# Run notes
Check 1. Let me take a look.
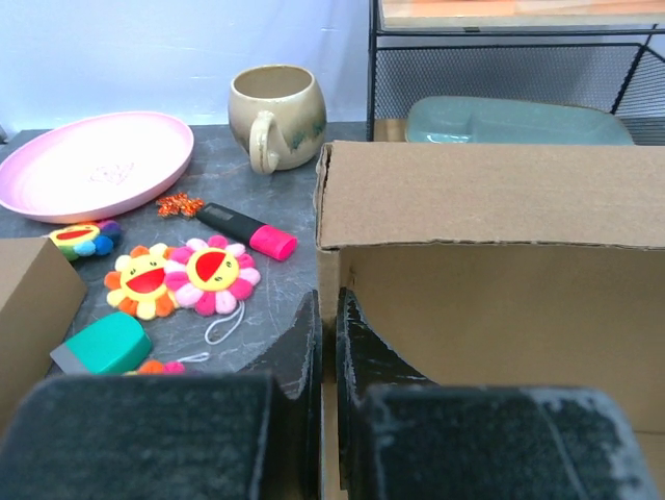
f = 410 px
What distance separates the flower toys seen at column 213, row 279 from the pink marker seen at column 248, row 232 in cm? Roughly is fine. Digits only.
6
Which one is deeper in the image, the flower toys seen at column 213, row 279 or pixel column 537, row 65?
pixel column 537, row 65
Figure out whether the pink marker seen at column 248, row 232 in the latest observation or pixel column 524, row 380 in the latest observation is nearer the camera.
pixel column 524, row 380 in the latest observation
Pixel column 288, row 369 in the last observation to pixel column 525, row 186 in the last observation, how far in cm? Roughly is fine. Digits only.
9
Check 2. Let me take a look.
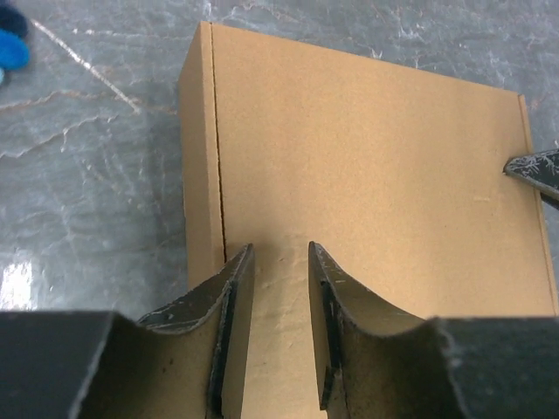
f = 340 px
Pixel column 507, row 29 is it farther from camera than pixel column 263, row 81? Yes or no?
yes
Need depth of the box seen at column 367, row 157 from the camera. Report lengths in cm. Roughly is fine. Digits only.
19
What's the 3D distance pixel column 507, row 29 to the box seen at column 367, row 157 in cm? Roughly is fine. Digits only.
35
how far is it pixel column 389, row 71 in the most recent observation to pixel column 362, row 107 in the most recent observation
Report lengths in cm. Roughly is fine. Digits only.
4
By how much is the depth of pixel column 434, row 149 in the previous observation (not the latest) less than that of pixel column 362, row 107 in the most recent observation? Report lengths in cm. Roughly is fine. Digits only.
6
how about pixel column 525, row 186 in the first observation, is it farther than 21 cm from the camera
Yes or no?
no
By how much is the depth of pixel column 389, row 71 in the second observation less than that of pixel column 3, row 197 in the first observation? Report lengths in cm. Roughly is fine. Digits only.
17
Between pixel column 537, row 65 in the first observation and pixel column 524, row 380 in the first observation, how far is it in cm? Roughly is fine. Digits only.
42
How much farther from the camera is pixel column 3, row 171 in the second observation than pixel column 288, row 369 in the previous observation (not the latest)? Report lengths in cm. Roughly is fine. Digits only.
8
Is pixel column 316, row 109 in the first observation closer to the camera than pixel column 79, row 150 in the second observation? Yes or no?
no
